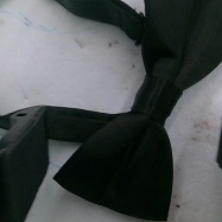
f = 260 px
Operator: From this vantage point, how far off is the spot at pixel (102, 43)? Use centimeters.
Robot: 12.1 centimeters
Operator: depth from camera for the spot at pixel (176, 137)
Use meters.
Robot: 0.112 meters
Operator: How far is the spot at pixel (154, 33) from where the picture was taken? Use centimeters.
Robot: 9.6 centimeters
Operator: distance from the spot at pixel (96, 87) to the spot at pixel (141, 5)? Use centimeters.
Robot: 4.5 centimeters
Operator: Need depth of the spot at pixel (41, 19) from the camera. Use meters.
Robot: 0.126 meters
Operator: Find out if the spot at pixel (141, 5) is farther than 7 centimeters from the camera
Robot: Yes
